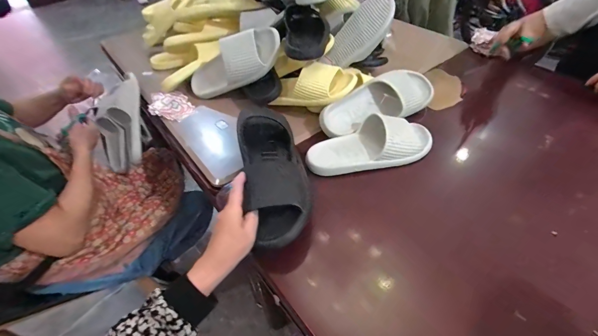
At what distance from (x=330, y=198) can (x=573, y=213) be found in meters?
0.420

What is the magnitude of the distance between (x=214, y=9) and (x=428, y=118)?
0.640m

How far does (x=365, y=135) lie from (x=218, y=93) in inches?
15.76

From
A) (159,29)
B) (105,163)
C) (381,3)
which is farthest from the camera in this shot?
(159,29)

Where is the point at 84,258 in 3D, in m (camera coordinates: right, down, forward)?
(-0.535, 0.226, 0.716)

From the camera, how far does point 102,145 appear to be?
2.798ft

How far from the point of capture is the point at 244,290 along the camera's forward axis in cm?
111.3

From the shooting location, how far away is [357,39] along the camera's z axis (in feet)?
2.389

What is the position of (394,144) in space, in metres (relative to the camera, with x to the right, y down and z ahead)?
(0.188, -0.047, 0.560)

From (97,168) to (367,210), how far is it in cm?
82.1

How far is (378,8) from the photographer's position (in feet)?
2.250

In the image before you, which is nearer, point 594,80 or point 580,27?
point 594,80

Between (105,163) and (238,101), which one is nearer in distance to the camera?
(238,101)

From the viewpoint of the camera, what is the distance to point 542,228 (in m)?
0.484

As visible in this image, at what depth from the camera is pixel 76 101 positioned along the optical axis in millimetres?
805

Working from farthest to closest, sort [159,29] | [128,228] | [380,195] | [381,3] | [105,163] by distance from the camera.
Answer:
[159,29]
[105,163]
[128,228]
[381,3]
[380,195]

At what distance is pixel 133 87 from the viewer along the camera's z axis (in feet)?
2.623

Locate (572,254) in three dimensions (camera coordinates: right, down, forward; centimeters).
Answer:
(42.5, 13.4, 44.5)

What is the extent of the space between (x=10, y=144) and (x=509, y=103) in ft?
3.739

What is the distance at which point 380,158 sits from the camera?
22.37 inches

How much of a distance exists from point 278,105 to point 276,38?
16.1cm

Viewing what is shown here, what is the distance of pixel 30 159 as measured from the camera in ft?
1.957

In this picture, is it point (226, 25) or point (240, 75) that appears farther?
point (226, 25)
